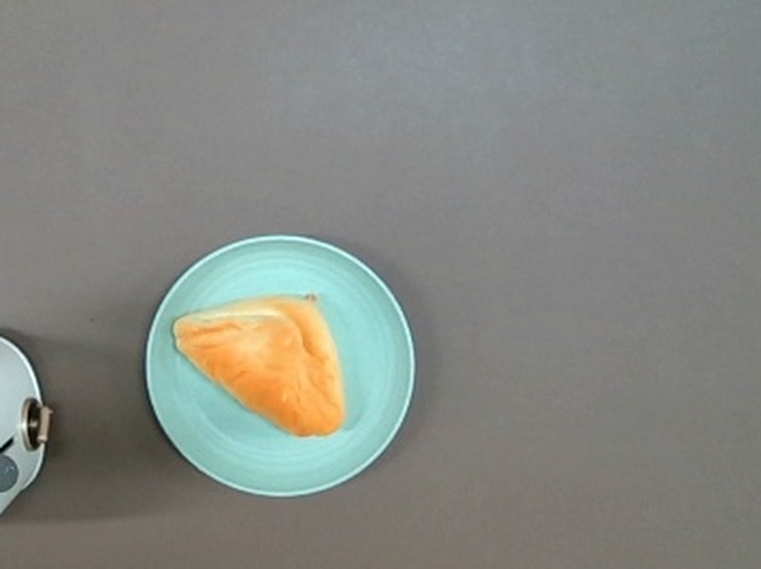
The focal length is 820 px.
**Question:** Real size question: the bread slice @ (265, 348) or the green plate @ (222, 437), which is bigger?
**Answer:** The green plate.

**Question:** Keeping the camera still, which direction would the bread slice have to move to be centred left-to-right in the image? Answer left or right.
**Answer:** Right.

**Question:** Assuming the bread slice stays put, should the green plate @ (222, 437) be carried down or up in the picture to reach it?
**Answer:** Up.

